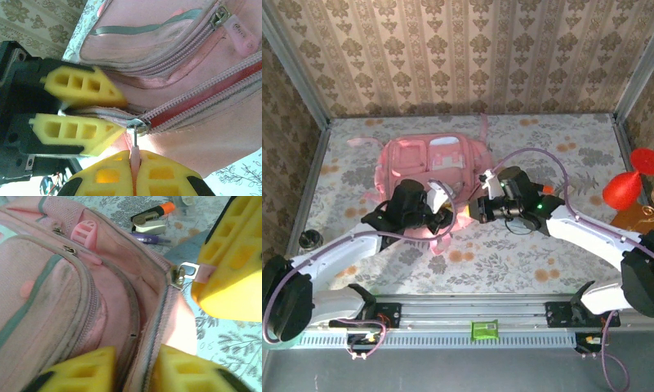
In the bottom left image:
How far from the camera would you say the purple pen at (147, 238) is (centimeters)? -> 31.1
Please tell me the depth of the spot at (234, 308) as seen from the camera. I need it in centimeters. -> 7.2
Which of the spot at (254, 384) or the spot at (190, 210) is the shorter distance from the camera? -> spot at (254, 384)
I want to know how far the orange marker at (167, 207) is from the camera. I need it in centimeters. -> 35.4
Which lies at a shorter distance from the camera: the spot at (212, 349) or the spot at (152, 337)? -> spot at (152, 337)
